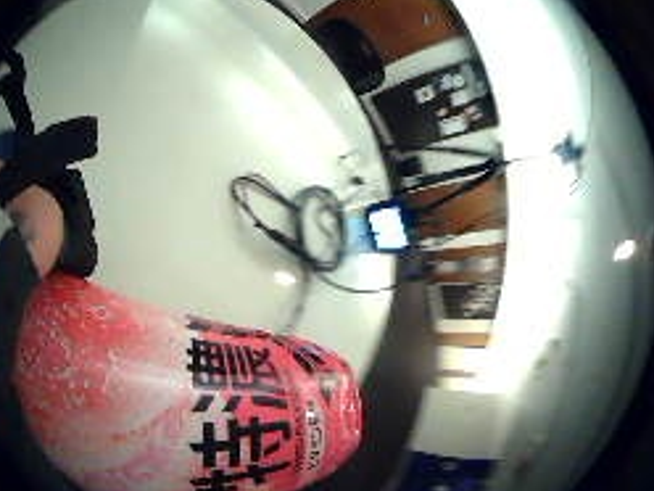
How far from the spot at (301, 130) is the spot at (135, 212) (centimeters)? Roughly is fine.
34 centimeters
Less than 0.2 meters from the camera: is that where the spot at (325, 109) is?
no
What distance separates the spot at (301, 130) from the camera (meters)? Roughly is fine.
0.37 meters
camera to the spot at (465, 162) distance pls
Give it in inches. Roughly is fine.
75 inches
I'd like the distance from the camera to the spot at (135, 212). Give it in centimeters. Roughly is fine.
14 centimeters
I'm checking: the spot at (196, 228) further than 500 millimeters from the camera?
no
